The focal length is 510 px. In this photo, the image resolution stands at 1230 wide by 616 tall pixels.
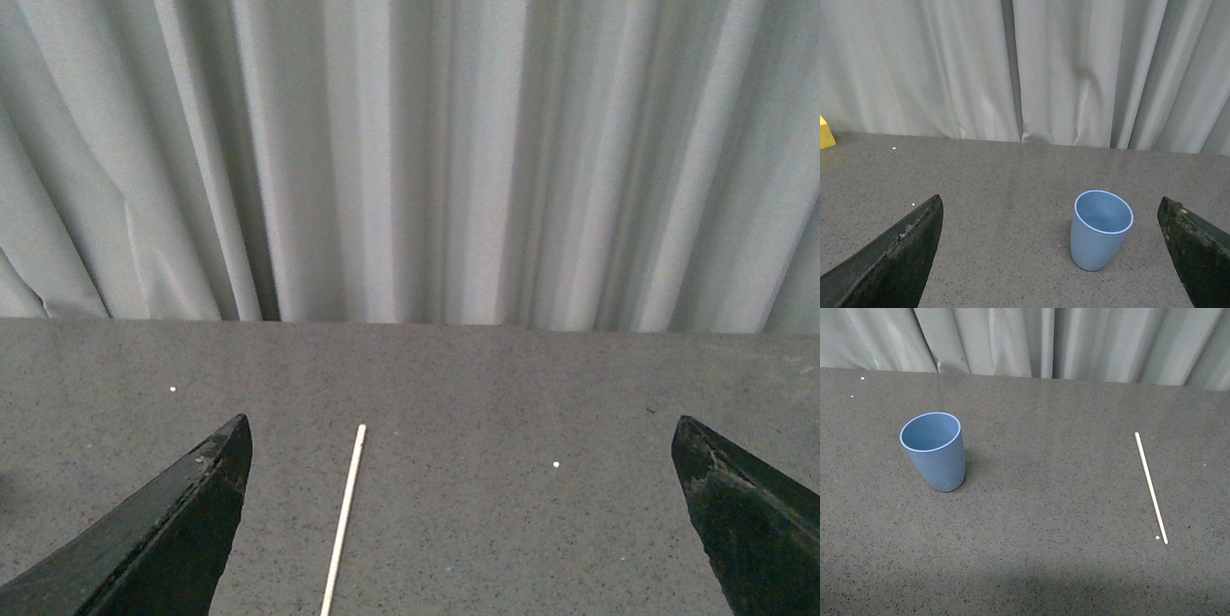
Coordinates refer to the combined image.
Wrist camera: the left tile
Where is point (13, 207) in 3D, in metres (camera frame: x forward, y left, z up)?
(0.581, 0.457, 0.123)

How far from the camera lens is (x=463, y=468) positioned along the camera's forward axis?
46.0 cm

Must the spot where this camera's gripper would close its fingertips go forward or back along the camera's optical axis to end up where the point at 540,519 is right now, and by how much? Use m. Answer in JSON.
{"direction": "forward", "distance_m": 0.313}

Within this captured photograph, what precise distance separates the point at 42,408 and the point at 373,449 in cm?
35.7

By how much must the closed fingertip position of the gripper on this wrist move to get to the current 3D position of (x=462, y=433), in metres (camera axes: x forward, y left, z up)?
(0.399, -0.042, -0.094)

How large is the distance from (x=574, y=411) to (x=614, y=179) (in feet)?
0.861

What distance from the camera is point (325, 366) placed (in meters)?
0.595

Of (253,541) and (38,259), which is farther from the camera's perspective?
(38,259)

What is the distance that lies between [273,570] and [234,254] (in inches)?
15.29

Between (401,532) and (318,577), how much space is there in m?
0.072

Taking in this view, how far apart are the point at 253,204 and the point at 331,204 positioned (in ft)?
0.318

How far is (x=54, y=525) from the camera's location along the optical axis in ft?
1.342

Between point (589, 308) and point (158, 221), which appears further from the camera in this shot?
point (589, 308)

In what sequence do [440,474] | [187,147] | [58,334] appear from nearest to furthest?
[440,474] < [187,147] < [58,334]

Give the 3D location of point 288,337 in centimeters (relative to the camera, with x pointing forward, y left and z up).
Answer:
(64.6, 15.5, -3.0)

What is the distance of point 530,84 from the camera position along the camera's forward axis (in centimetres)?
53.8

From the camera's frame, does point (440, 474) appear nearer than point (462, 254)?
Yes

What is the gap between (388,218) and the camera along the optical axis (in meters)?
0.611

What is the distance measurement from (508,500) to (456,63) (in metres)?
0.448

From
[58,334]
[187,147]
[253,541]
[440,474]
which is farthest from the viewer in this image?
[58,334]

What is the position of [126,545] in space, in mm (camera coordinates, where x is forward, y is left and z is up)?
(65, 36, -30)

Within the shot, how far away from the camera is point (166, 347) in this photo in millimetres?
625

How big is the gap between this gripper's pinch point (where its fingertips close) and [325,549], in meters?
0.337

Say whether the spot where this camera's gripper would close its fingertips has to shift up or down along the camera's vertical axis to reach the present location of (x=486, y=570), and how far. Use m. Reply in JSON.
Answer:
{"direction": "down", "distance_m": 0.167}

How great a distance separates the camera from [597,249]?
2.024 ft

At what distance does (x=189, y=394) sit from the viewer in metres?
0.551

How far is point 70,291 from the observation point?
2.151ft
